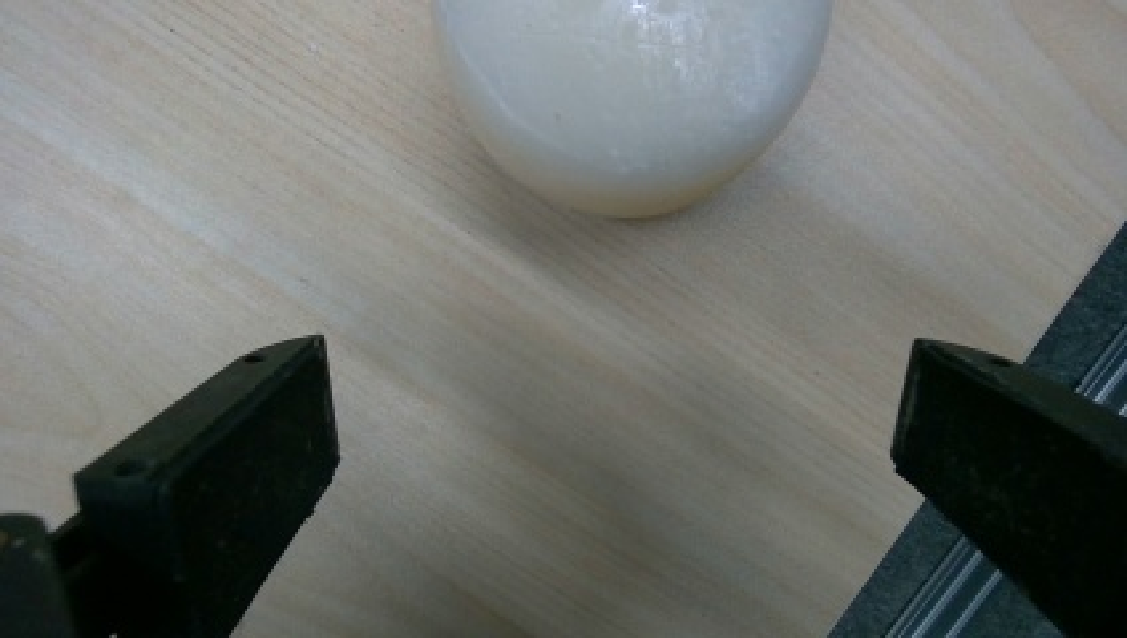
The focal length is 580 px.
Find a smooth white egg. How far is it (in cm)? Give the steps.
Pixel: (628, 97)
Opposite edges: (461, 108), (796, 108)
Span in the image = 796 - 461 = 335 px
Actual span ≈ 5.2 cm
Depth = focal length * actual span / span in the image = 580 * 5.2 / 335 = 9.0 cm
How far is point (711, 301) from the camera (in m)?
0.129
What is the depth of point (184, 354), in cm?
12.6
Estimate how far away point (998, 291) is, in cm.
13.0
